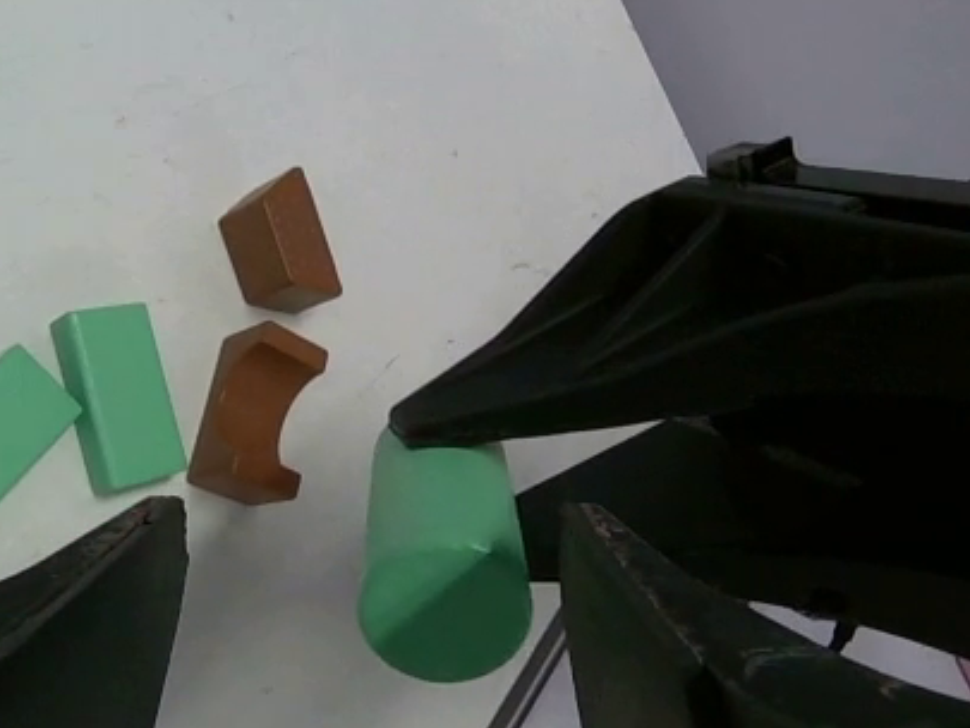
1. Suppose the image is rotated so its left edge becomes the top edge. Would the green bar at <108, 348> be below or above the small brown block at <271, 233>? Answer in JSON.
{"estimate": "above"}
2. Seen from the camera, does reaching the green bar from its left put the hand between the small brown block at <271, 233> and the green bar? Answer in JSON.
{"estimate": "no"}
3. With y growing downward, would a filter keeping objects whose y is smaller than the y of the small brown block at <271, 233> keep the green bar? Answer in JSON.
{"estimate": "no"}
